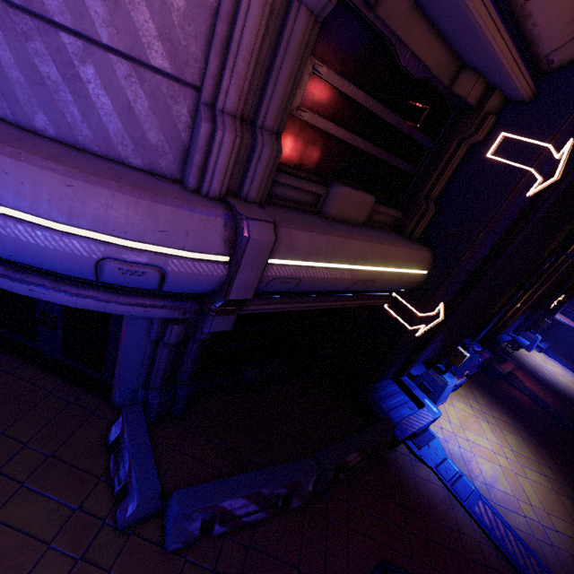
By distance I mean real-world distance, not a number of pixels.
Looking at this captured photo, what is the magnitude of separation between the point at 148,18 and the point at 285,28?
1.33 m

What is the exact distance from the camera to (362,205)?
5312 millimetres

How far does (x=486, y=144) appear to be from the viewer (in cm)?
570

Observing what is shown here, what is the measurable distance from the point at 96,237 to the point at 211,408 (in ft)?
15.9

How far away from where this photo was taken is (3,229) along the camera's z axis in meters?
2.55

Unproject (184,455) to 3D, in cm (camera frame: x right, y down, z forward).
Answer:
(-194, 317, 541)

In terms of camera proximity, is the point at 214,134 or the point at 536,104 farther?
the point at 536,104

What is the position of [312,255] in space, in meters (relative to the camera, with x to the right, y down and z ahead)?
(0.37, -0.46, 4.14)

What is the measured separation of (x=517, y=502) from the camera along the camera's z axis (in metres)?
7.52

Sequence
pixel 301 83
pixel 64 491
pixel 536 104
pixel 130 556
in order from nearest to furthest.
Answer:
pixel 301 83 < pixel 130 556 < pixel 64 491 < pixel 536 104

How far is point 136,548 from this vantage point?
13.6 feet

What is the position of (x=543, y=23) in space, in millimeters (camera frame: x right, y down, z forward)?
(3614, -3715, 4051)

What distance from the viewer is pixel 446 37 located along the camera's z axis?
168 inches

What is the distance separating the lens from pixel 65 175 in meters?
2.57

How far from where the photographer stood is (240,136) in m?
3.23

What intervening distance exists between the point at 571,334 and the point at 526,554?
28377mm

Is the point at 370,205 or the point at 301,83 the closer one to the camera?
the point at 301,83

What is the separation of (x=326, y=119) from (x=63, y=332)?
5.76 meters

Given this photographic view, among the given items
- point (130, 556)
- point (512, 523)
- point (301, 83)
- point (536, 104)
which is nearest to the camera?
point (301, 83)

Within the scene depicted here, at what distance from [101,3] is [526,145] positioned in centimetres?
657

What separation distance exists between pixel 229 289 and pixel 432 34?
475 centimetres

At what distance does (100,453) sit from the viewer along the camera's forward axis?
4.93 metres

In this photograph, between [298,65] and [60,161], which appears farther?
[298,65]
